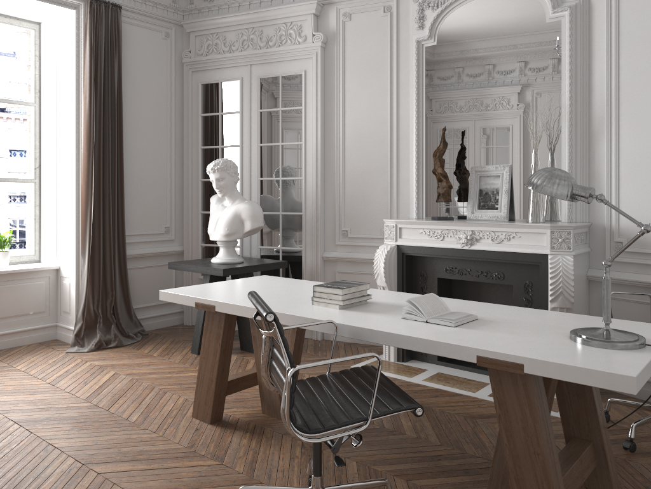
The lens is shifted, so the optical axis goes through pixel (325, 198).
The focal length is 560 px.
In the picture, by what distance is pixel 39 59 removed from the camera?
547 cm

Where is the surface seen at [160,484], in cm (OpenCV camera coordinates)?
(-76, 131, 259)

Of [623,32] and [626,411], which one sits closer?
[626,411]

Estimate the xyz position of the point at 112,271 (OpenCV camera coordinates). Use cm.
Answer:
(-194, 66, 512)

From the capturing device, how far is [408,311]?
2627 millimetres

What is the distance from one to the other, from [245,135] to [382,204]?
156cm

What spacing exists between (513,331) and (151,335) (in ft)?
13.0

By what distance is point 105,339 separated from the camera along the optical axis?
4.97 metres

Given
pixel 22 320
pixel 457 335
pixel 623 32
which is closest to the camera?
pixel 457 335

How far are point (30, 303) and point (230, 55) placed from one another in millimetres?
2978

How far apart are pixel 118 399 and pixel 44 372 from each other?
969 millimetres

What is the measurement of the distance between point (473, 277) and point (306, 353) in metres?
1.56

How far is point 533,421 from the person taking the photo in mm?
2071

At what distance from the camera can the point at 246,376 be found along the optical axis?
3491 mm

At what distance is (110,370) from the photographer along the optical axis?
4305 mm

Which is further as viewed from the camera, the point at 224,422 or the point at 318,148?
the point at 318,148

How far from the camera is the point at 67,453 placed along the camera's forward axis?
290 centimetres

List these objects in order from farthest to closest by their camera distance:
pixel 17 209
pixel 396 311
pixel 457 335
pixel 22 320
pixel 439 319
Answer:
pixel 17 209 > pixel 22 320 > pixel 396 311 > pixel 439 319 > pixel 457 335

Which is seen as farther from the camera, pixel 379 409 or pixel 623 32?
pixel 623 32

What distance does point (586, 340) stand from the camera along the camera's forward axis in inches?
85.0

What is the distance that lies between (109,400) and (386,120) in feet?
10.2

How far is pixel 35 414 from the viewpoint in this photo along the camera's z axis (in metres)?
3.42

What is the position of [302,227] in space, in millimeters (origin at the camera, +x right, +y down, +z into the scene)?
(-213, 271, 5298)
